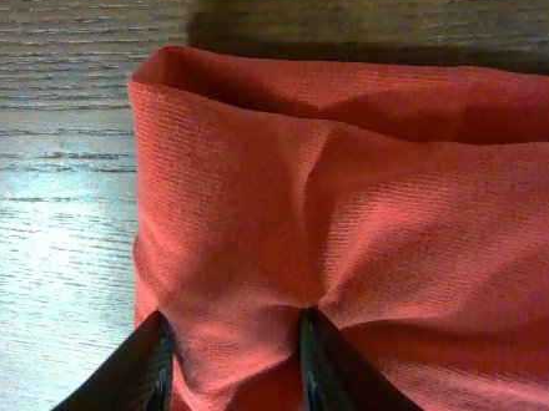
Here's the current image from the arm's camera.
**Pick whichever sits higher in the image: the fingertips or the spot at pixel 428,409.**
The fingertips

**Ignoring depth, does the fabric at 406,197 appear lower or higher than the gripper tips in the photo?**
Higher

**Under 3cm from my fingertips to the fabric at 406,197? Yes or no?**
No

